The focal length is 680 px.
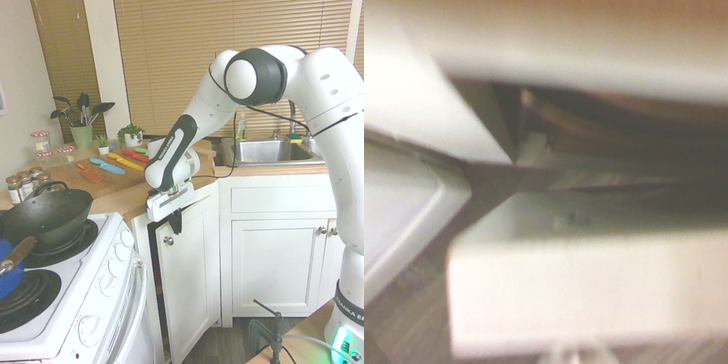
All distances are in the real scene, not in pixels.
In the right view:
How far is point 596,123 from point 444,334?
1.201ft

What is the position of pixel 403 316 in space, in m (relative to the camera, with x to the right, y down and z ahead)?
(-0.192, 0.182, 0.925)

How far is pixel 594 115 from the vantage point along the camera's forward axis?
79.2 centimetres

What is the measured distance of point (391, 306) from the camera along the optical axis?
925 mm

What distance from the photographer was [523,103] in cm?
78.3

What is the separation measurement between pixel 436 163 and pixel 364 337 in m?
0.361

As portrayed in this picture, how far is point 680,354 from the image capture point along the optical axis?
0.932 meters

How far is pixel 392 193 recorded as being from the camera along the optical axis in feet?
1.488

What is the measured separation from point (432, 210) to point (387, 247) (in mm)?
51

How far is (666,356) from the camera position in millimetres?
932

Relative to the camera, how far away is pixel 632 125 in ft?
2.617

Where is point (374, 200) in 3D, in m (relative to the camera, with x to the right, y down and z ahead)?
(-0.106, 0.011, 0.424)

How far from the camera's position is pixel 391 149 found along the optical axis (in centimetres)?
50.3

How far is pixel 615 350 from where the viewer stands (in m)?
0.929

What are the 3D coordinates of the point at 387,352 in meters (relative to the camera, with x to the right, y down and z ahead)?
(-0.214, 0.230, 0.926)
